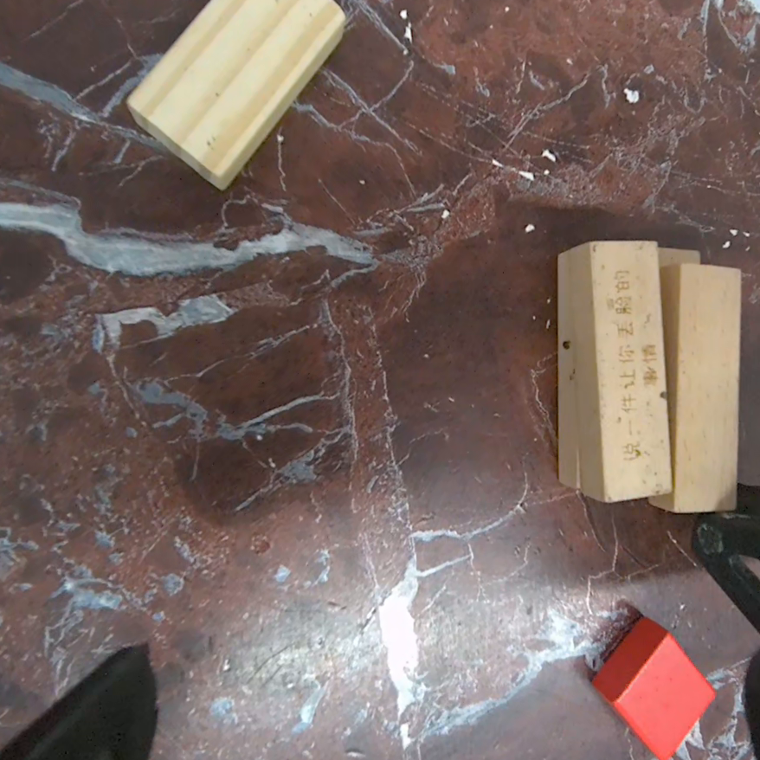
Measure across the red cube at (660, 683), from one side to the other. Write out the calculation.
True size ≈ 3.0 cm
Edges: (622, 717), (689, 659)
Size in the image = √((689 − 622)² + (717 − 659)²) = 89 px
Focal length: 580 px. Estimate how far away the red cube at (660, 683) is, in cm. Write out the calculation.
Depth = focal length × true size ÷ size in the image = 580 × 3.0 ÷ 89 = 19.6 cm
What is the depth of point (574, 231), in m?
0.21
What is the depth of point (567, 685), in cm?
20.6
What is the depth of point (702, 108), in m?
0.23
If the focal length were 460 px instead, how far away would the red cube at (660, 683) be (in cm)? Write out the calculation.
Depth = focal length × true size ÷ size in the image = 460 × 3.0 ÷ 89 = 15.5 cm
